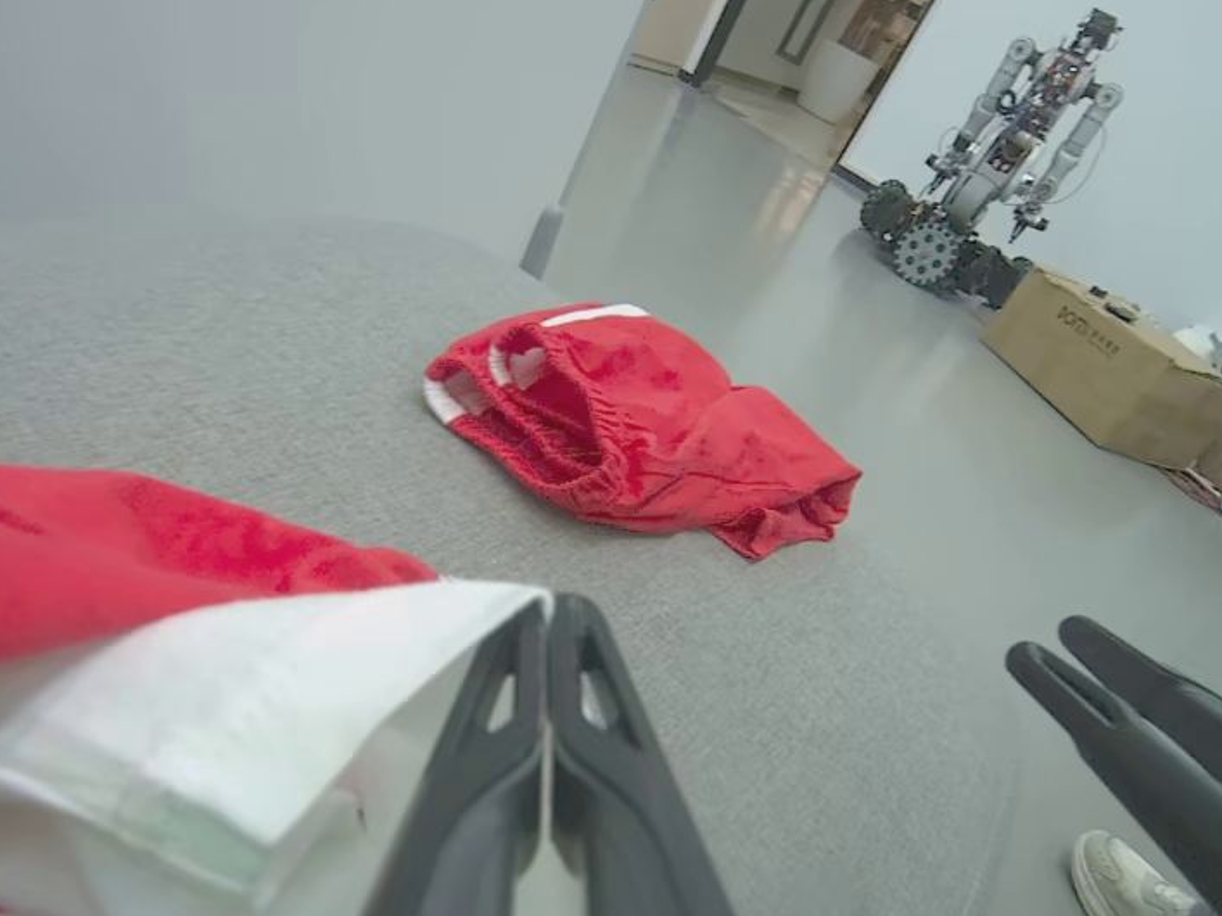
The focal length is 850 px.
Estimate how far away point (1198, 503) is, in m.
2.19
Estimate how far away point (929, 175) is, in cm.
311.4
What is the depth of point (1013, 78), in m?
2.67
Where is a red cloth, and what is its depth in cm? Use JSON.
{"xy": [583, 391], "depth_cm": 32.0}
